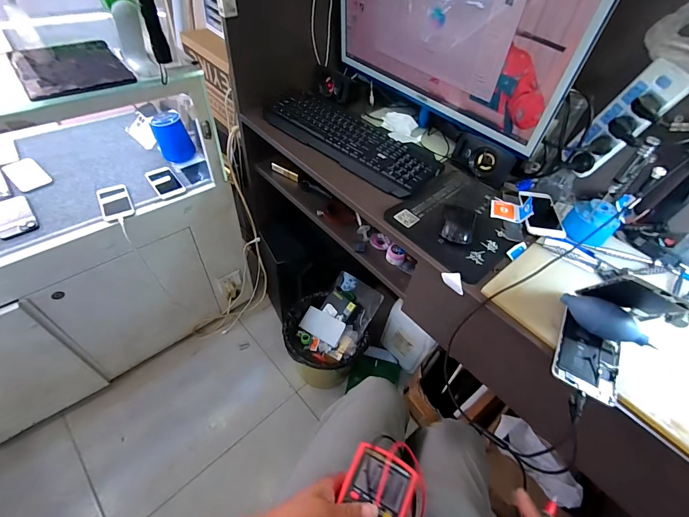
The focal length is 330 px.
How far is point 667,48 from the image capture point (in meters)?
0.367

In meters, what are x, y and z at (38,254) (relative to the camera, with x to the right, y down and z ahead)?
(-0.662, -0.009, 0.718)

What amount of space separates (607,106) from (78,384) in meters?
1.459

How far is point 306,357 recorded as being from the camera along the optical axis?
38.26 inches

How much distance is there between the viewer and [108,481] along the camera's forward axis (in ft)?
3.100

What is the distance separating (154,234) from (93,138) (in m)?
0.426

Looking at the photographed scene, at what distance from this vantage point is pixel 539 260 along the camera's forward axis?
0.553 m

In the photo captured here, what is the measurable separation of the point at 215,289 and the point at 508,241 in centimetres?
93.5

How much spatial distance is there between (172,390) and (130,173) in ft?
2.249

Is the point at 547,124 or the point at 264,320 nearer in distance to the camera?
the point at 547,124

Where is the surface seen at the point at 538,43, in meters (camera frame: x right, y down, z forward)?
(0.314, -0.348, 0.538)

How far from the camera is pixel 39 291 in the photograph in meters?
0.762

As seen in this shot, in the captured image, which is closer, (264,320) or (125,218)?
(125,218)

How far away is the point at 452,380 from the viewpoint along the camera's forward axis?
100.6 cm

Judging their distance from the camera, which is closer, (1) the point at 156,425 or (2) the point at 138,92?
(2) the point at 138,92

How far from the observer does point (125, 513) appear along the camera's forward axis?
0.906m

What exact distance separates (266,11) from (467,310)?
727mm

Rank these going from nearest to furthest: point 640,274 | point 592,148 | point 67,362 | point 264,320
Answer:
1. point 640,274
2. point 592,148
3. point 67,362
4. point 264,320

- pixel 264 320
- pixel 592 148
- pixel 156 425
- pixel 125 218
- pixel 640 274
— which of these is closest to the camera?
pixel 640 274

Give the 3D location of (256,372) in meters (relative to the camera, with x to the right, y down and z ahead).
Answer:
(-0.312, 0.405, 1.184)

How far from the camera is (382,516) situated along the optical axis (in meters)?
0.423

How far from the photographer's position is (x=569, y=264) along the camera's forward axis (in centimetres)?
57.4

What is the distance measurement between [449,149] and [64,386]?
4.000 feet
